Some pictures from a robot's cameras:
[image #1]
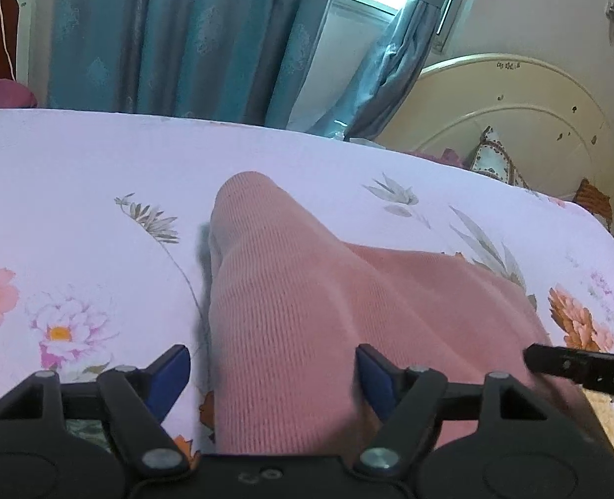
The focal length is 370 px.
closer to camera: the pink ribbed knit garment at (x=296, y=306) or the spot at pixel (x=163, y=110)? pink ribbed knit garment at (x=296, y=306)
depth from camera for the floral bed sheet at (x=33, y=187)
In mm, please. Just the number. 221
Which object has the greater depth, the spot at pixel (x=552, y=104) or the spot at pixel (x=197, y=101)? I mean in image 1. spot at pixel (x=552, y=104)
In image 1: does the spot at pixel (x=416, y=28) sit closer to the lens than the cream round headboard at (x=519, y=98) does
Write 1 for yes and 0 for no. 1
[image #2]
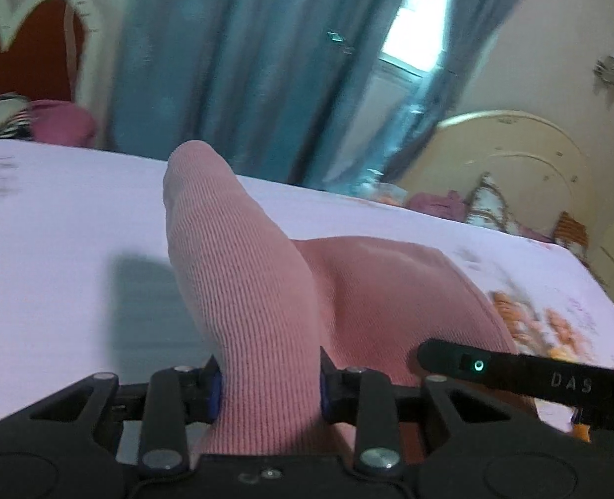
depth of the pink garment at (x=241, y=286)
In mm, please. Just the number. 129
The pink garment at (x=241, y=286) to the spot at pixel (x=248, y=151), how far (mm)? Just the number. 1297
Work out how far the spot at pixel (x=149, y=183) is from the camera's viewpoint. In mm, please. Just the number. 425
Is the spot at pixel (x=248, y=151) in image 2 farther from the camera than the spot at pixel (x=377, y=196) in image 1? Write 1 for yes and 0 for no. 1
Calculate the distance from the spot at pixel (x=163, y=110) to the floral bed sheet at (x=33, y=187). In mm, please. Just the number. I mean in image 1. 1010
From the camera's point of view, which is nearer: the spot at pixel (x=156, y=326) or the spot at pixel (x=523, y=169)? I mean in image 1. spot at pixel (x=156, y=326)
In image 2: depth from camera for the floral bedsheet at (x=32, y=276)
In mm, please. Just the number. 245
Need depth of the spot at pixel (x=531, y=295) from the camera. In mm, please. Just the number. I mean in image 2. 597
